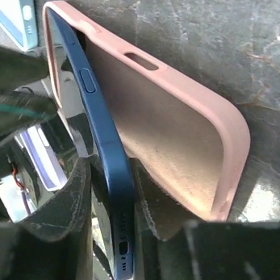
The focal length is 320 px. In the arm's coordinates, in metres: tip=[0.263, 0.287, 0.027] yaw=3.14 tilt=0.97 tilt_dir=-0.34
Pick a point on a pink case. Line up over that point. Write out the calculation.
Pink case: pixel (186, 121)
Where the gripper would land: (150, 147)
Error right in the image ≈ 0.023 m
Error up in the image ≈ 0.029 m
Image right, in the arm's axes = (cos(yaw), sin(yaw)) = (cos(3.14), sin(3.14)) = (-1.000, 0.002)
Image up, in the arm's axes = (-sin(yaw), cos(yaw)) = (-0.002, -1.000)
Move = error right · image right + error up · image up = 0.023 · (-1.000, 0.002) + 0.029 · (-0.002, -1.000) = (-0.023, -0.029) m
Target = tip + move = (0.263, 0.287) + (-0.023, -0.029) = (0.240, 0.258) m
Distance to move = √((-0.023)² + (-0.029)²) = 0.037 m
Already lined up (within 0.02 m)? 0.037 ≥ 0.02, so no
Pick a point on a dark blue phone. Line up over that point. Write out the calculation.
Dark blue phone: pixel (105, 153)
Where the gripper would land: (150, 147)
Error right in the image ≈ 0.024 m, after correcting for the viewing angle (in raw pixels, the point is left of the landing spot)
Error up in the image ≈ 0.032 m
Image right, in the arm's axes = (cos(yaw), sin(yaw)) = (cos(3.14), sin(3.14)) = (-1.000, 0.002)
Image up, in the arm's axes = (-sin(yaw), cos(yaw)) = (-0.002, -1.000)
Move = error right · image right + error up · image up = 0.024 · (-1.000, 0.002) + 0.032 · (-0.002, -1.000) = (-0.024, -0.032) m
Target = tip + move = (0.263, 0.287) + (-0.024, -0.032) = (0.239, 0.255) m
Distance to move = √((-0.024)² + (-0.032)²) = 0.040 m
Already lined up (within 0.02 m)? 0.040 ≥ 0.02, so no
